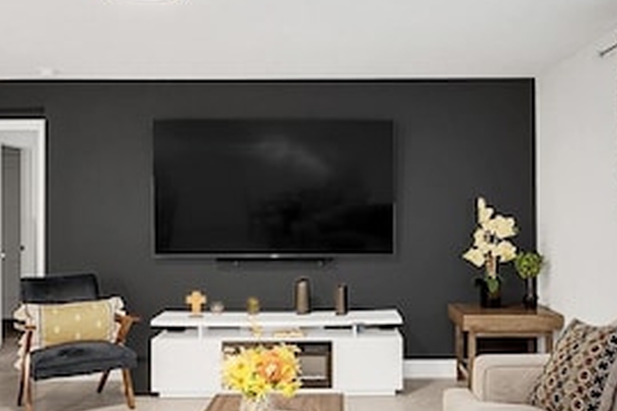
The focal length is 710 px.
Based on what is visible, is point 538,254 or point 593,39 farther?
point 538,254

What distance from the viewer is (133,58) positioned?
5.11 meters

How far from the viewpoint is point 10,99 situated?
607 cm

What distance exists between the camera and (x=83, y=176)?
239 inches

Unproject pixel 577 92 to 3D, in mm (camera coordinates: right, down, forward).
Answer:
(1883, -793, 4864)

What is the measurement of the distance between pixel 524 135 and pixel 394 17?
240 centimetres

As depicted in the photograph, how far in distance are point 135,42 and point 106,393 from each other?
2726 millimetres

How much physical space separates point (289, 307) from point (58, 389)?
6.35 ft

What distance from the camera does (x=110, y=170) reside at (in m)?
6.05

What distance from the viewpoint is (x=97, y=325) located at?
5.34m

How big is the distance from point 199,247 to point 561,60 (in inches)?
125

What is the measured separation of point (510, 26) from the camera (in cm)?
417

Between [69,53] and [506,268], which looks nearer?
[69,53]

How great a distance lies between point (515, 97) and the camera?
591cm

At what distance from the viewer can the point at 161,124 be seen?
5.83m

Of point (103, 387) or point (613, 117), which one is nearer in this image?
point (613, 117)

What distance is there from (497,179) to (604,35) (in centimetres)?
179

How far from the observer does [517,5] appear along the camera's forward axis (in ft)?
12.3

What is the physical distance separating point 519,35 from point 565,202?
1.41 metres

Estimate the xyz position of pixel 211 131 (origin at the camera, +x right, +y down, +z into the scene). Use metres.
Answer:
(-0.78, -0.61, 5.81)

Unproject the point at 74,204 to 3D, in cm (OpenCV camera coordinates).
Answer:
(-197, -1, 607)
